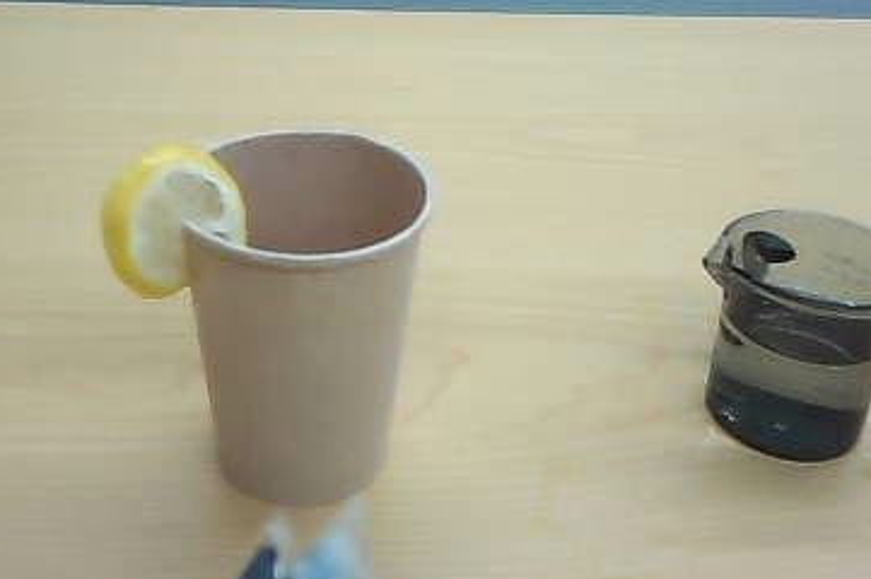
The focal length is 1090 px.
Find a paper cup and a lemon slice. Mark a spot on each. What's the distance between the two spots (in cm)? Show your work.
Paper cup: at (302, 307), depth: about 28.2 cm
Lemon slice: at (172, 189), depth: about 28.5 cm
Gap across the image: about 4.6 cm
Depth gap = 28.5 - 28.2 = 0.3 cm
Distance = sqrt(gap across the image^2 + depth gap^2) = sqrt(4.6^2 + 0.3^2) = 4.6 cm
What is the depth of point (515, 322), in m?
0.41
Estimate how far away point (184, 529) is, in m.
0.32
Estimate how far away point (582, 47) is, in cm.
67.8
